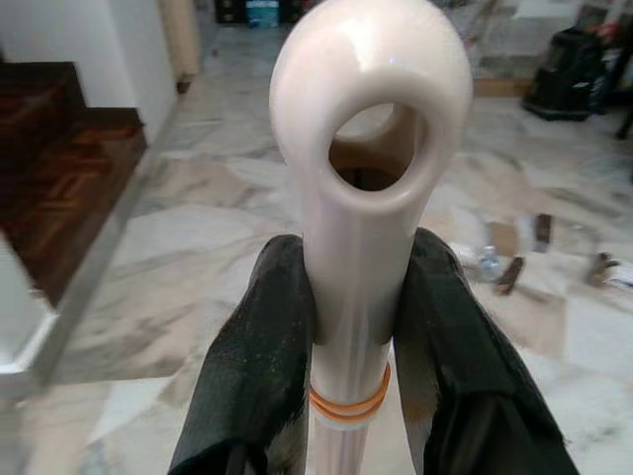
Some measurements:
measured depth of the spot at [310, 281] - 8 centimetres
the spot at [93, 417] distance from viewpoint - 87 centimetres
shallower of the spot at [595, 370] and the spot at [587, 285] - The spot at [595, 370]
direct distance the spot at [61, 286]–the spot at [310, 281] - 110 centimetres
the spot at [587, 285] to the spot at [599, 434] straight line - 48 centimetres
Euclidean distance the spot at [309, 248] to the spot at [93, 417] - 101 centimetres
